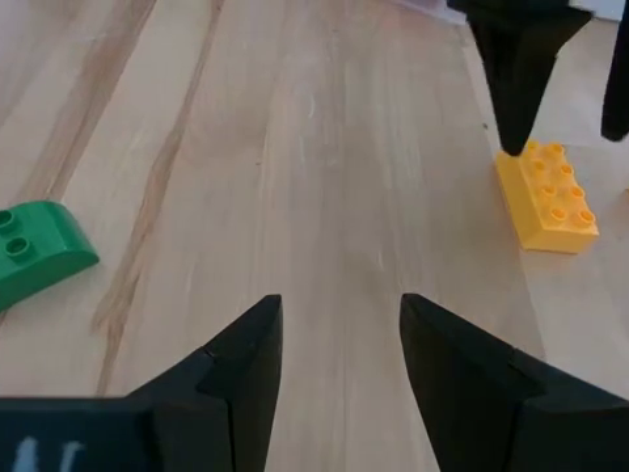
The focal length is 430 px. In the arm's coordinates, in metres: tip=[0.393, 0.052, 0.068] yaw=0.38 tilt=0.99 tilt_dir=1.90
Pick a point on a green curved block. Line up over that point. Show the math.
Green curved block: at (16, 253)
Going straight down, the gripper lands at: (313, 386)
Offset right in the image ~ -0.110 m
Offset up in the image ~ 0.035 m
Image right, in the arm's axes = (cos(yaw), sin(yaw)) = (cos(0.38), sin(0.38)) = (0.929, 0.371)
Image up, in the arm's axes = (-sin(yaw), cos(yaw)) = (-0.371, 0.929)
Move = offset right * image right + offset up * image up = -0.110 * (0.929, 0.371) + 0.035 * (-0.371, 0.929) = (-0.115, -0.008) m
Target = tip + move = (0.393, 0.052) + (-0.115, -0.008) = (0.278, 0.044) m
Distance to move = sqrt((-0.115)**2 + (-0.008)**2) = 0.115 m
Lined up before the move (within 0.02 m)? 0.115 >= 0.02, so no
